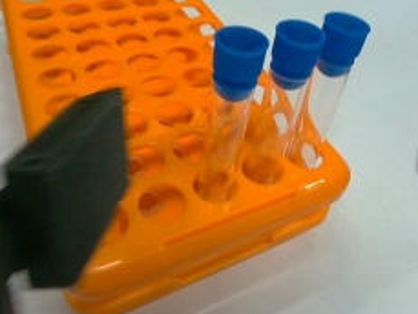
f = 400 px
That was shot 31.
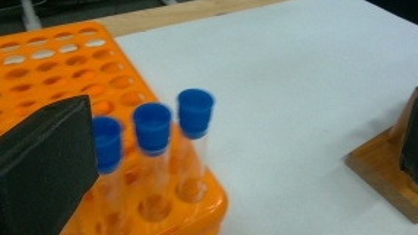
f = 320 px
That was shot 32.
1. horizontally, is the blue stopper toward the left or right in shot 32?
left
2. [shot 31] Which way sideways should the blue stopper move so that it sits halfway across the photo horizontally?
left
